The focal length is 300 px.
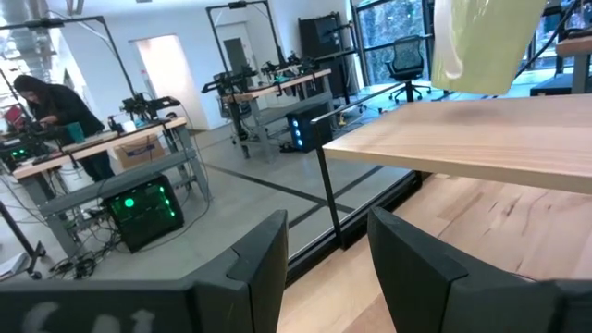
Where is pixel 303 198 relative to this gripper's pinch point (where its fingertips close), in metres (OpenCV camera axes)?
(0.031, 0.220, 2.422)

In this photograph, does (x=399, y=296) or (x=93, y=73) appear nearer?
(x=399, y=296)

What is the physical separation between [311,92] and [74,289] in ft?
13.024

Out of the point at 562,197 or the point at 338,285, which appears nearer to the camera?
the point at 338,285

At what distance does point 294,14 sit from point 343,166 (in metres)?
3.094

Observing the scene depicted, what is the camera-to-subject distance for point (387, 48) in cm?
494.7

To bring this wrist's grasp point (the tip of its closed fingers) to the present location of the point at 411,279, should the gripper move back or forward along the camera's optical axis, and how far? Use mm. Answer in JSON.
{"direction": "back", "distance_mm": 36}

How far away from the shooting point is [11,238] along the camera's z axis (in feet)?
9.144

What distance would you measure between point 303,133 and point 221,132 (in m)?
2.528

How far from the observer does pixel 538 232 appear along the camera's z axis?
33.5cm

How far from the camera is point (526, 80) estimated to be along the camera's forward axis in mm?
3732

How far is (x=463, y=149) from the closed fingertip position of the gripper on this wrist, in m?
0.197

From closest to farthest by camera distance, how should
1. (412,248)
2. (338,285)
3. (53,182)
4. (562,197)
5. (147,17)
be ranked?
(412,248) → (338,285) → (562,197) → (53,182) → (147,17)

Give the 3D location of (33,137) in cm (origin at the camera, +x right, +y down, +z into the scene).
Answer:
(-210.1, -25.9, 234.7)

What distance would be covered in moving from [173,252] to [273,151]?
6.777 ft

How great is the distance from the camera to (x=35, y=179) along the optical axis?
7.045ft

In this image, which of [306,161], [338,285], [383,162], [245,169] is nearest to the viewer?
[383,162]

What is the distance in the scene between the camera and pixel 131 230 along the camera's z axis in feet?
7.732

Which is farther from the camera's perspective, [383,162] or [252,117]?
[252,117]

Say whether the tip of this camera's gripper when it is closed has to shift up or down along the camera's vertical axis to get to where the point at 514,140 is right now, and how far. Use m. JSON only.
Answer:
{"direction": "up", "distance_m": 0.044}

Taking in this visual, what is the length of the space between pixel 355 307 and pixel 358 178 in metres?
2.296

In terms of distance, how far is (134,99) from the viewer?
9.334 ft

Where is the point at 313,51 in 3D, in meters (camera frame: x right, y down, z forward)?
(0.215, -1.808, 4.557)

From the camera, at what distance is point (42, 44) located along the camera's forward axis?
160.77 inches

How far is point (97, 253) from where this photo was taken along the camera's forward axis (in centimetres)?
241.4

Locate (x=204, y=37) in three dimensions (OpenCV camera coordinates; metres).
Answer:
(-1.685, -2.374, 5.336)

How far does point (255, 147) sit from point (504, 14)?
4.196 m
